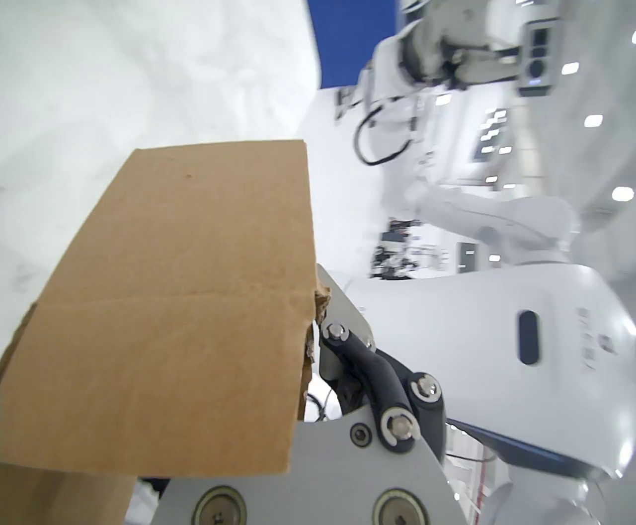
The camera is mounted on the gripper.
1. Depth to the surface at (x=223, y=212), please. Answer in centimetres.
8.1 cm.
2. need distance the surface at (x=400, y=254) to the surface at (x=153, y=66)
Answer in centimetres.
634.0 cm.
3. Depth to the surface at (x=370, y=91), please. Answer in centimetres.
33.5 cm.
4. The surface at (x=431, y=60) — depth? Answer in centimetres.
21.6 cm.
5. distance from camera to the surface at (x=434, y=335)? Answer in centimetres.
34.9 cm.
